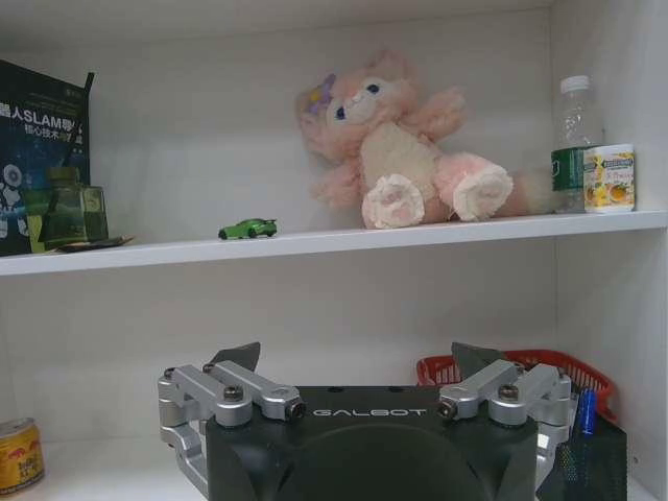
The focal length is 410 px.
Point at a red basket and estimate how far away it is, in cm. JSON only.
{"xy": [539, 356], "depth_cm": 68.6}
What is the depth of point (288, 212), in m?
0.686
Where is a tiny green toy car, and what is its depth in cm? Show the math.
Location: (247, 229)
Edges: (219, 231), (277, 226)
Span in pixels = sqrt((277 - 219)**2 + (231 - 226)**2) = 58 px
Real span ~ 7.9 cm
Depth = focal length * real span / span in pixels = 410 * 7.9 / 58 = 55.8 cm
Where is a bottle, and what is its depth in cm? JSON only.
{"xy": [574, 137], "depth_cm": 53.4}
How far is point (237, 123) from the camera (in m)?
0.673
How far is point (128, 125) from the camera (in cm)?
67.7
